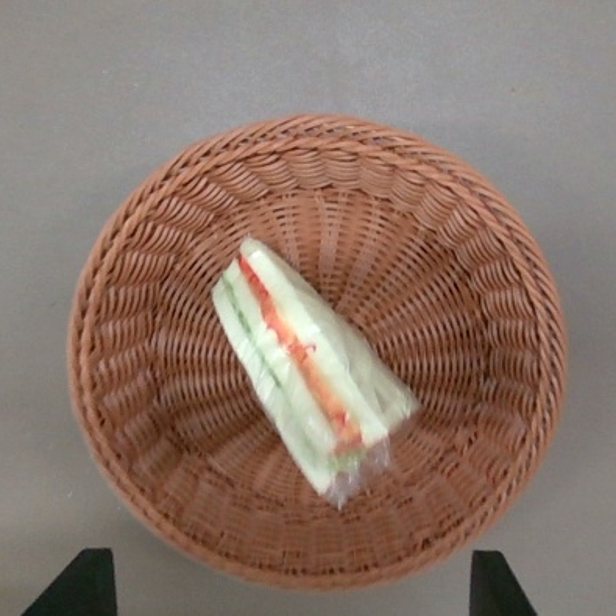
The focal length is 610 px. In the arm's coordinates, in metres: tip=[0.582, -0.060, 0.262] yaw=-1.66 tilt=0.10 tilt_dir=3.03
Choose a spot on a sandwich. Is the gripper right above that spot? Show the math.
Sandwich: pixel (309, 375)
Where the gripper would land: (316, 394)
Error right in the picture ≈ -0.004 m
Error up in the picture ≈ 0.008 m
Picture right, in the arm's axes = (cos(yaw), sin(yaw)) = (cos(-1.66), sin(-1.66)) = (-0.089, -0.996)
Picture up, in the arm's axes = (-sin(yaw), cos(yaw)) = (0.996, -0.089)
Move = error right * picture right + error up * picture up = -0.004 * (-0.089, -0.996) + 0.008 * (0.996, -0.089) = (0.008, 0.003) m
New position = tip + move = (0.582, -0.060) + (0.008, 0.003) = (0.590, -0.057) m
Length of the move = sqrt(0.008^2 + 0.003^2) = 0.009 m
Lined up (within 0.02 m)? 0.009 < 0.02, so yes
